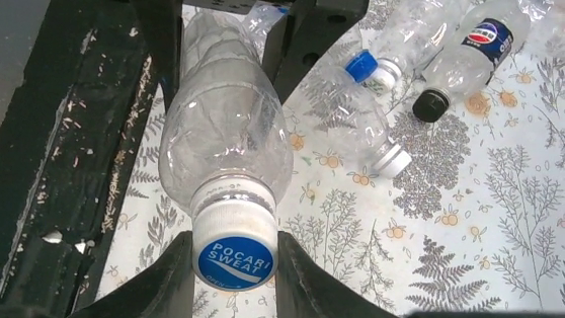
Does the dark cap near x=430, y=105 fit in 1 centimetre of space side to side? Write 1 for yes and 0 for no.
0
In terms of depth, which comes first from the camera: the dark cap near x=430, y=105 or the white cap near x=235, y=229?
the white cap
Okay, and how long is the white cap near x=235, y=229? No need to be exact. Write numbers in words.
four centimetres
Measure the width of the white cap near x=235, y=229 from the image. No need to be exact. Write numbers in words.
three centimetres
